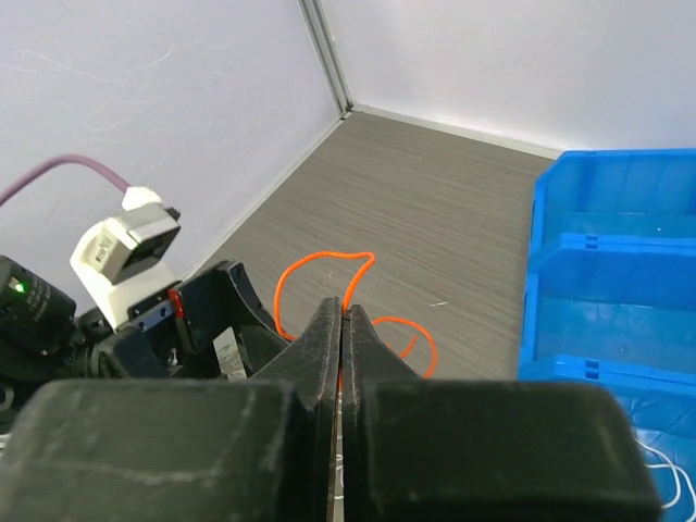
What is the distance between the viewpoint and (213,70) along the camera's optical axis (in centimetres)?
73.6

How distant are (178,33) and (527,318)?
0.668 meters

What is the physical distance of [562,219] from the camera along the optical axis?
62.4cm

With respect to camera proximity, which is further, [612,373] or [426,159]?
[426,159]

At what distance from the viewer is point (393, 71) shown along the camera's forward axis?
836mm

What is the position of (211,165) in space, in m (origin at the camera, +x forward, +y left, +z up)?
(0.807, 0.263, 0.180)

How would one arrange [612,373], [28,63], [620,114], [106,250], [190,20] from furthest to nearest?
[190,20]
[620,114]
[28,63]
[612,373]
[106,250]

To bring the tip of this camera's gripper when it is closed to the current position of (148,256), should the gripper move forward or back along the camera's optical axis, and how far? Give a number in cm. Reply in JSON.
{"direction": "forward", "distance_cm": 11.0}

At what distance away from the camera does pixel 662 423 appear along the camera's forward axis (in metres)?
0.422

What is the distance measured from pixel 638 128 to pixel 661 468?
1.498 ft

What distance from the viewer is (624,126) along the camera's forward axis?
62.5cm

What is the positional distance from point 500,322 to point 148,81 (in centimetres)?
64.1

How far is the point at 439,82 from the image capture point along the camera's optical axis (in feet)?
2.566

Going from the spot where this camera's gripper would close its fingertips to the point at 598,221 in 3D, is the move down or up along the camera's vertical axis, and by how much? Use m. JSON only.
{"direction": "up", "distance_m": 0.074}

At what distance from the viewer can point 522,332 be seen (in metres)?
0.536

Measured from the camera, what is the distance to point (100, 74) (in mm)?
613

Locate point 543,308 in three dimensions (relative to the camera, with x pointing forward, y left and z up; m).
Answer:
(0.555, -0.254, -0.063)

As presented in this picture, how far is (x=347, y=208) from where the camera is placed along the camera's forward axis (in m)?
0.774

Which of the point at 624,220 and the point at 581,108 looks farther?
the point at 581,108

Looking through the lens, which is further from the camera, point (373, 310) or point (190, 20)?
point (190, 20)

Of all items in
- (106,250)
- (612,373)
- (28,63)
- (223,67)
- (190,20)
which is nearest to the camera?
(106,250)

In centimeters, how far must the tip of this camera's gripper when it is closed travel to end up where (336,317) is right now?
2.4

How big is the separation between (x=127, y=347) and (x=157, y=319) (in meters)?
0.042

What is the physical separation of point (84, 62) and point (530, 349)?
701 mm

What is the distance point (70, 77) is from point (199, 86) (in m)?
0.199

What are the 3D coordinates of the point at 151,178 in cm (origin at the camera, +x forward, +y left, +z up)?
(73.1, 34.2, 14.1)

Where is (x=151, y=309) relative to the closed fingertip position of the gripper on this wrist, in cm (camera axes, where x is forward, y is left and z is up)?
(11.8, 12.2, -1.3)
